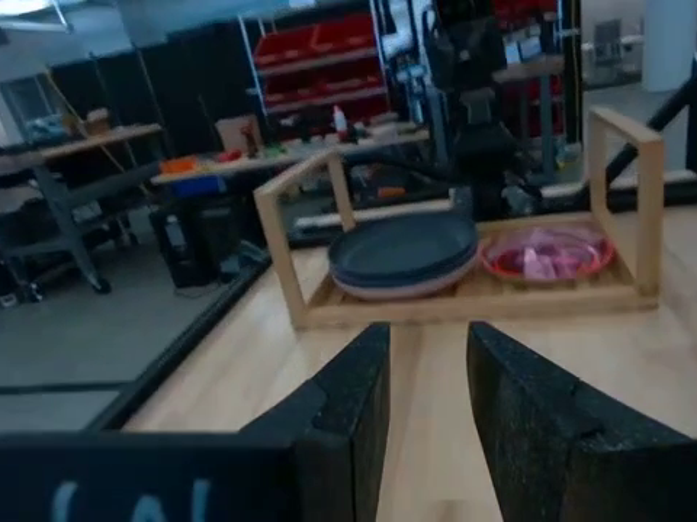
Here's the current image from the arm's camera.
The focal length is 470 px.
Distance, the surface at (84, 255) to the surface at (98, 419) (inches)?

146.2 in

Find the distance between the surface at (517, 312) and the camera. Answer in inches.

19.1 in

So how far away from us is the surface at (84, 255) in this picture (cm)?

373.2 cm

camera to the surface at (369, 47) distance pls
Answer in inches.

141.9 in

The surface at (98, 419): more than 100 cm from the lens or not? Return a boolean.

false

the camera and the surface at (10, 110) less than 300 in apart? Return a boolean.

true

